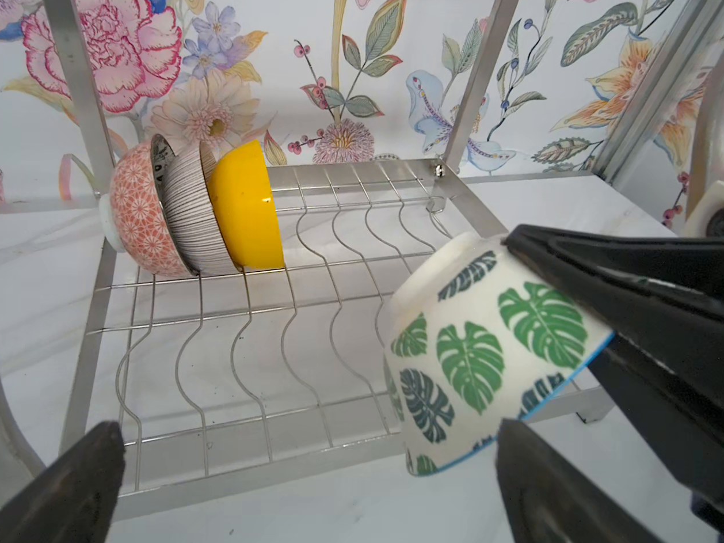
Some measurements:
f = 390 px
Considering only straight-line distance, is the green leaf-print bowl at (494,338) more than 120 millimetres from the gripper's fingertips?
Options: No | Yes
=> No
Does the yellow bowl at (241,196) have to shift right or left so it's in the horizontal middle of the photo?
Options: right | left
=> right
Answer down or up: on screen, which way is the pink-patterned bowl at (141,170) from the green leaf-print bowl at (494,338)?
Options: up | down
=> up
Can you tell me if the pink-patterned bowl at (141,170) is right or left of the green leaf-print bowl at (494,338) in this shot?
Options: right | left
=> left
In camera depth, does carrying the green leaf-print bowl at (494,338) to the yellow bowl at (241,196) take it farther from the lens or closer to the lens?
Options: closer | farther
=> farther
